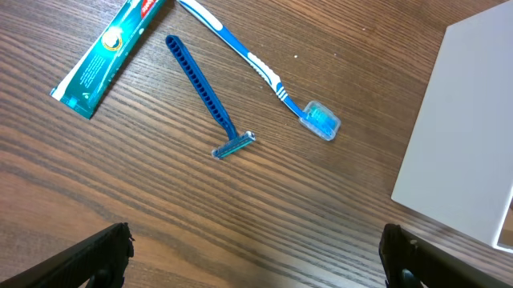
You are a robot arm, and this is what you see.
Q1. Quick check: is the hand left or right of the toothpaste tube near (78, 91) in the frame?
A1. Right.

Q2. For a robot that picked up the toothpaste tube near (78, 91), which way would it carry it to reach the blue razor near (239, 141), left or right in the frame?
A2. Right.

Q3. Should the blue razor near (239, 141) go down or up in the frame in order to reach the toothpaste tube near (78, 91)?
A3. Up.

